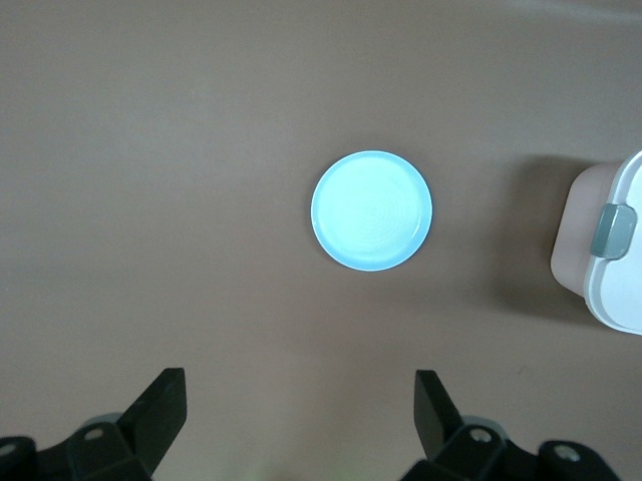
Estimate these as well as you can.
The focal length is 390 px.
the blue plate camera distance - 0.611 metres
sensor-to-box distance - 0.470 metres
the blue plate measured width - 0.188 metres
distance the box at (622,291) to the blue plate at (370,210) - 0.341 metres
